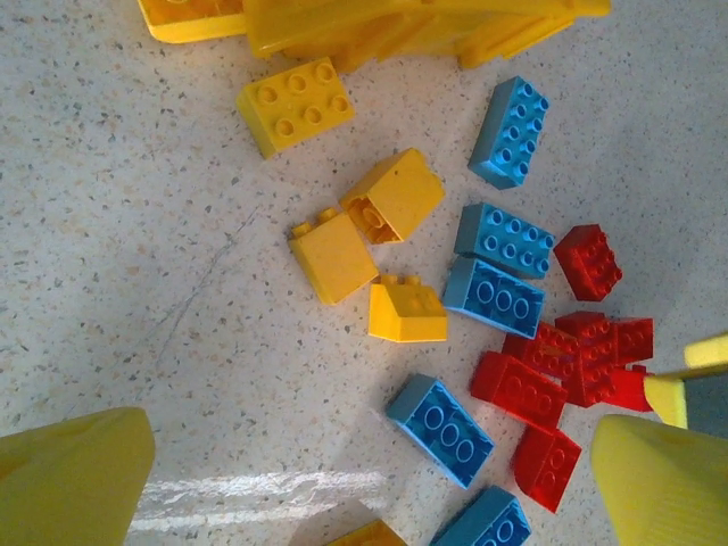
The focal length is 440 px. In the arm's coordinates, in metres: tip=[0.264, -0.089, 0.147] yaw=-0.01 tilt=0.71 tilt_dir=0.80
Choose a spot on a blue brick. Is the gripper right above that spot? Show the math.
Blue brick: at (445, 429)
Where the gripper would land: (225, 348)
Gap right in the picture ≈ 0.122 m
Gap up in the picture ≈ -0.053 m
Picture right, in the arm's axes = (cos(yaw), sin(yaw)) = (cos(-0.01), sin(-0.01)) = (1.000, -0.010)
Picture up, in the arm's axes = (-sin(yaw), cos(yaw)) = (0.010, 1.000)
Move = gap right · picture right + gap up · picture up = 0.122 · (1.000, -0.010) + (-0.053) · (0.010, 1.000) = (0.121, -0.054) m
Goal = tip + move = (0.264, -0.089) + (0.121, -0.054) = (0.385, -0.143) m
Distance to move = √(0.121² + (-0.054)²) = 0.133 m
Lined up (within 0.02 m)? 0.133 ≥ 0.02, so no
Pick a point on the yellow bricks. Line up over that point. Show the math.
Yellow bricks: at (393, 197)
Where the gripper would land: (225, 348)
Gap right in the picture ≈ 0.073 m
Gap up in the picture ≈ 0.074 m
Picture right, in the arm's axes = (cos(yaw), sin(yaw)) = (cos(-0.01), sin(-0.01)) = (1.000, -0.010)
Picture up, in the arm's axes = (-sin(yaw), cos(yaw)) = (0.010, 1.000)
Move = gap right · picture right + gap up · picture up = 0.073 · (1.000, -0.010) + 0.074 · (0.010, 1.000) = (0.074, 0.073) m
Goal = tip + move = (0.264, -0.089) + (0.074, 0.073) = (0.338, -0.016) m
Distance to move = √(0.074² + 0.073²) = 0.104 m
Lined up before moving (within 0.02 m)? 0.104 ≥ 0.02, so no
